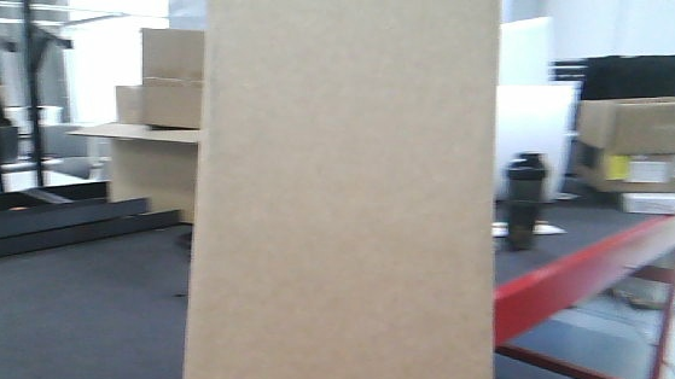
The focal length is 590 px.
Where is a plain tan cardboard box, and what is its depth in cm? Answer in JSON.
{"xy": [339, 302], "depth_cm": 9.7}
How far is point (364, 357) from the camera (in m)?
0.096
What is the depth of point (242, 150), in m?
0.098
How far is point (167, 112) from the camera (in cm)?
157.6
